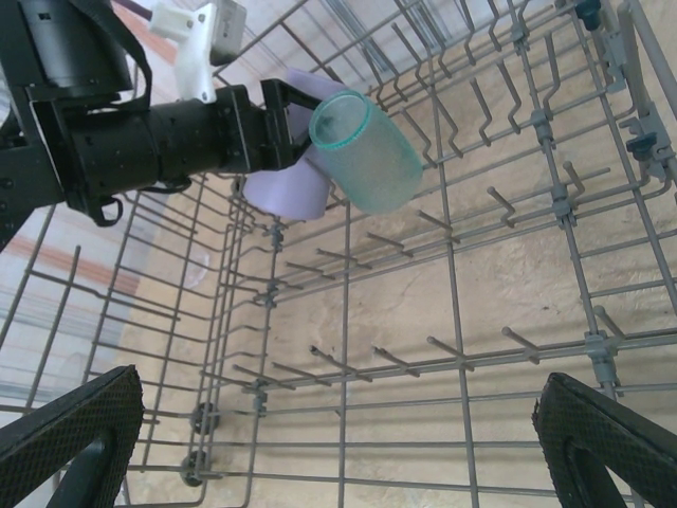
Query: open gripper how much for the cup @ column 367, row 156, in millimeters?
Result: 68 mm
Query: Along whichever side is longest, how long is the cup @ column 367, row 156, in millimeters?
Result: 112 mm
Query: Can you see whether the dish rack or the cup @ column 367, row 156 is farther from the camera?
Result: the dish rack
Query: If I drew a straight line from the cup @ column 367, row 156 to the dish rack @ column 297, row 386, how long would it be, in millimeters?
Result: 239 mm
